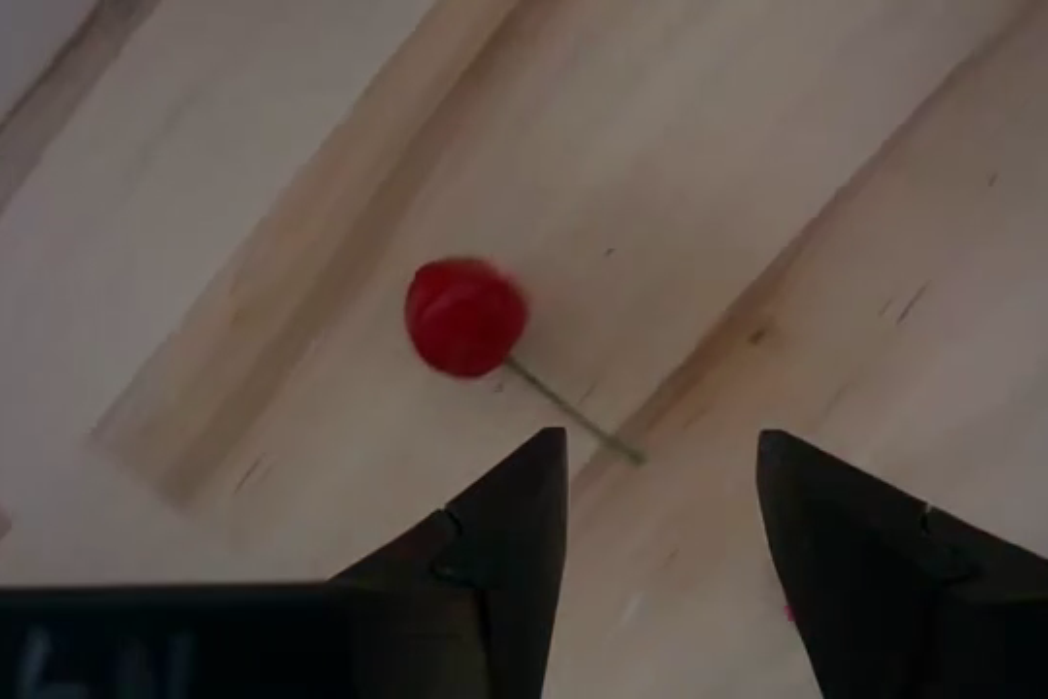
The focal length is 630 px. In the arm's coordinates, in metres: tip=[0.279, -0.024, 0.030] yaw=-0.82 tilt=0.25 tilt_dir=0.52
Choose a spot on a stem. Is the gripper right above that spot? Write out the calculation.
Stem: at (573, 410)
Where the gripper would land: (639, 417)
Error right in the picture ≈ -0.016 m
Error up in the picture ≈ 0.002 m
Picture right, in the arm's axes = (cos(yaw), sin(yaw)) = (cos(-0.82), sin(-0.82)) = (0.682, -0.731)
Picture up, in the arm's axes = (-sin(yaw), cos(yaw)) = (0.731, 0.682)
Move = error right × picture right + error up × picture up = -0.016 × (0.682, -0.731) + 0.002 × (0.731, 0.682) = (-0.009, 0.013) m
New position = tip + move = (0.279, -0.024) + (-0.009, 0.013) = (0.270, -0.011) m
Length of the move = √((-0.009)² + 0.013²) = 0.016 m
Lined up (within 0.02 m)? 0.016 < 0.02, so yes
